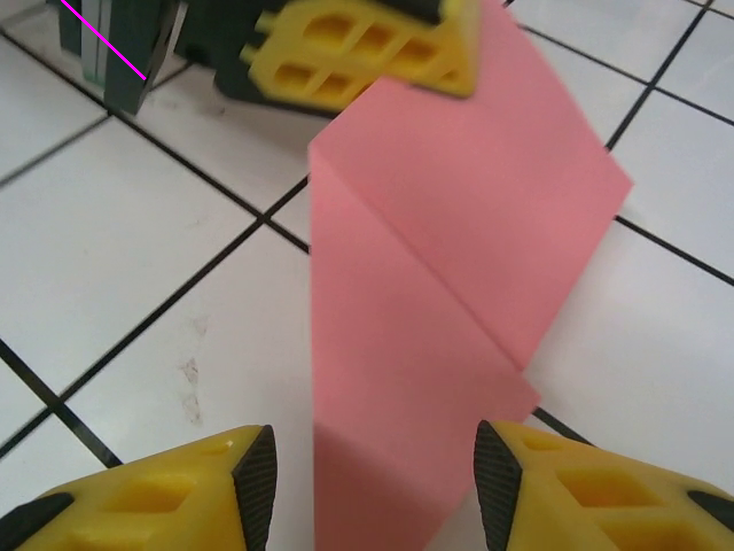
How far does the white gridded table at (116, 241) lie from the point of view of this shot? The depth is 7.2 in.
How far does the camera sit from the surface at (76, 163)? 8.0 in from the camera.
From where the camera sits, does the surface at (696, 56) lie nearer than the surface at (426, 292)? no
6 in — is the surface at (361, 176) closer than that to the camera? yes
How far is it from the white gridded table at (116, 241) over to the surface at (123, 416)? Roughly 2.9 in.
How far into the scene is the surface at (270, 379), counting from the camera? The camera is 6.3 in from the surface at (270, 379).
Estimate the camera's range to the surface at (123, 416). Around 5.9 in.
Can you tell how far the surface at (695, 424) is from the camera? Around 6.2 in.
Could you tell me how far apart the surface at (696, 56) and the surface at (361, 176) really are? They're about 10.5 in apart.
